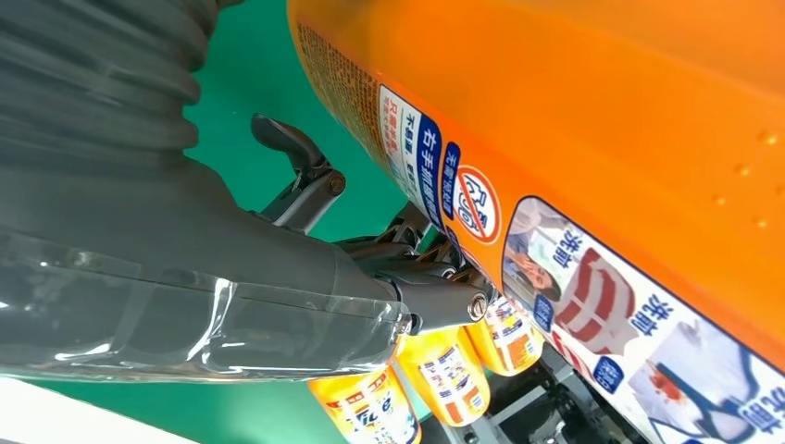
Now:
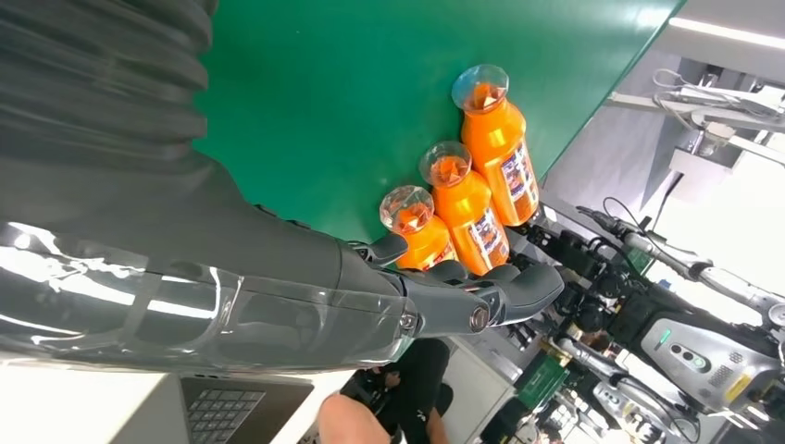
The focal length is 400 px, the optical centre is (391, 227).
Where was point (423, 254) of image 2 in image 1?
hidden
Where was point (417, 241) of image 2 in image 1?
hidden
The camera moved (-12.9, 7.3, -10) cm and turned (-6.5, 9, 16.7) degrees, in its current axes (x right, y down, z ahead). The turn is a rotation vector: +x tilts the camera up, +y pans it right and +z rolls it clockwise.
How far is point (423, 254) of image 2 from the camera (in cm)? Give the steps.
Match in image 1: hidden, so can't triangulate
Depth: about 54.4 cm
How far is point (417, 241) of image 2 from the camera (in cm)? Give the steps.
Match in image 1: hidden, so can't triangulate
Depth: about 53.4 cm
